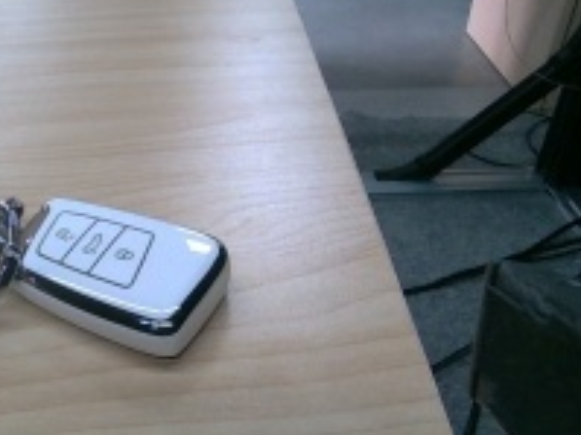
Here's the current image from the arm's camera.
Operator: From the camera's point of view, how much farther is the surface at 430,27 than the fob at 124,272, in centimeters?
Robot: 204.6
Operator: From the camera's point of view, how much farther is the surface at 442,316 than the surface at 194,42, in centimeters?
Robot: 78.1
Operator: From the camera's point of view, how much farther is the surface at 293,27 than the surface at 68,170, in centimeters?
Robot: 12.6
